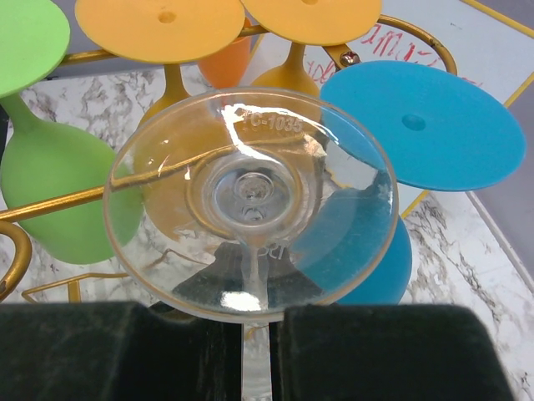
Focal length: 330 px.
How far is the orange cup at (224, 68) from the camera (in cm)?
53.7
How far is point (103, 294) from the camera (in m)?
0.402
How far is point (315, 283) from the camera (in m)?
0.074
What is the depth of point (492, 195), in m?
0.519
